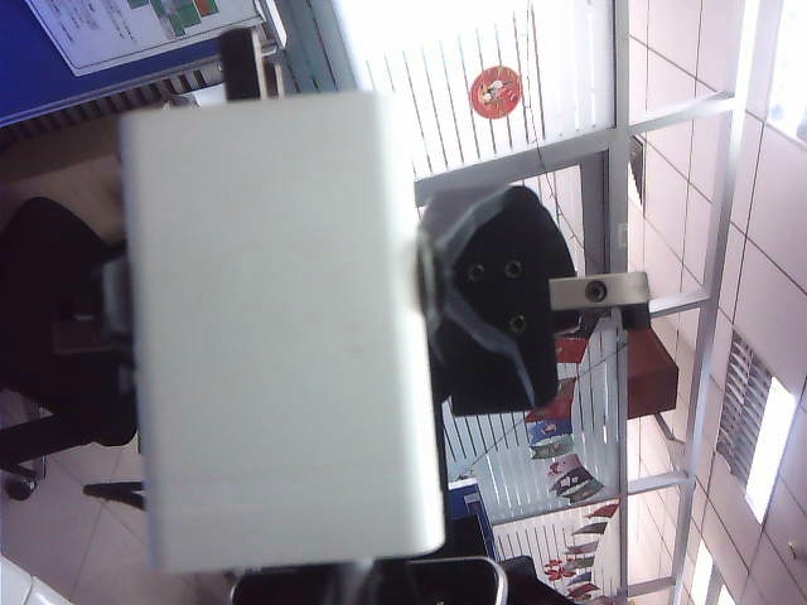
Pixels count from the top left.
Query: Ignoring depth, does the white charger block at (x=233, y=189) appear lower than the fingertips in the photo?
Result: no
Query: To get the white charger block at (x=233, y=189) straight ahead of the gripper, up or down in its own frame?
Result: up
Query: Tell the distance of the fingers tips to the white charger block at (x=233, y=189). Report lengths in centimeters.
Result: 5.8cm
